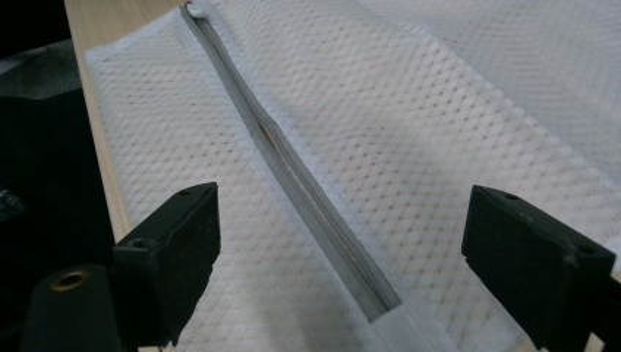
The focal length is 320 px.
Prompt: Quick one: depth of the spot at pixel <384, 321>?
Response: 5.2 in

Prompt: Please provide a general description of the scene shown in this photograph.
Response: A white mesh fabric item with a long grey zipper lies spread over a light wooden surface. Two black gripper fingers extend into view from the lower left and lower right. The area at the left edge beyond the surface is mostly dark.

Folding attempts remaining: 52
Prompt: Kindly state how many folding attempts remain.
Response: 52 folding attempts

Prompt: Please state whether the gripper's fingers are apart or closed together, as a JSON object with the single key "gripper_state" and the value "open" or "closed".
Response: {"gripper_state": "open"}

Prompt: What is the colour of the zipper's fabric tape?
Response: The zipper's fabric tape is grey.

Prompt: I need to know: is the zipper seen at <293, 166> nearer the camera than the spot at pixel <554, 235> is?
Response: no

